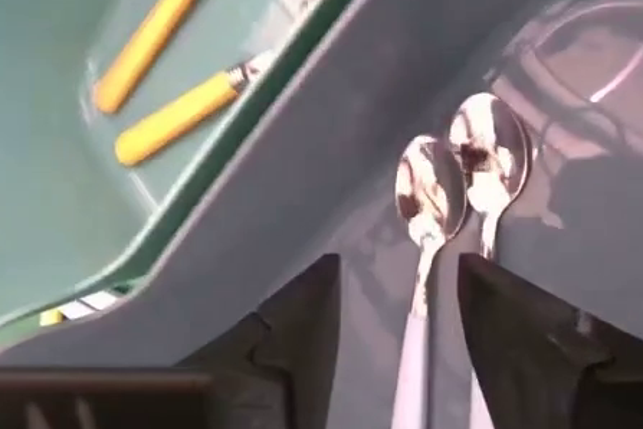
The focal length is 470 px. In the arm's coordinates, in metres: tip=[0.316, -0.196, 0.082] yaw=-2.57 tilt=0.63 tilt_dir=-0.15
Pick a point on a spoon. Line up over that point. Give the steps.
Spoon: pixel (429, 179)
Where the gripper would land: (478, 250)
Offset right in the image ≈ -0.014 m
Offset up in the image ≈ 0.026 m
Image right, in the arm's axes = (cos(yaw), sin(yaw)) = (cos(-2.57), sin(-2.57)) = (-0.841, -0.541)
Image up, in the arm's axes = (-sin(yaw), cos(yaw)) = (0.541, -0.841)
Move = offset right × image right + offset up × image up = -0.014 × (-0.841, -0.541) + 0.026 × (0.541, -0.841) = (0.026, -0.014) m
New position = tip + move = (0.316, -0.196) + (0.026, -0.014) = (0.342, -0.210) m
Distance to move = √(0.026² + (-0.014)²) = 0.030 m
Lined up before the move (within 0.02 m)? 0.030 ≥ 0.02, so no
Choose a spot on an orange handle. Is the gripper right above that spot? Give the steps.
Orange handle: pixel (138, 53)
Where the gripper would land: (478, 250)
Offset right in the image ≈ -0.184 m
Offset up in the image ≈ 0.100 m
Image right, in the arm's axes = (cos(yaw), sin(yaw)) = (cos(-2.57), sin(-2.57)) = (-0.841, -0.541)
Image up, in the arm's axes = (-sin(yaw), cos(yaw)) = (0.541, -0.841)
Move = offset right × image right + offset up × image up = -0.184 × (-0.841, -0.541) + 0.100 × (0.541, -0.841) = (0.209, 0.015) m
New position = tip + move = (0.316, -0.196) + (0.209, 0.015) = (0.525, -0.181) m
Distance to move = √(0.209² + 0.015²) = 0.210 m
Lined up (within 0.02 m)? 0.210 ≥ 0.02, so no
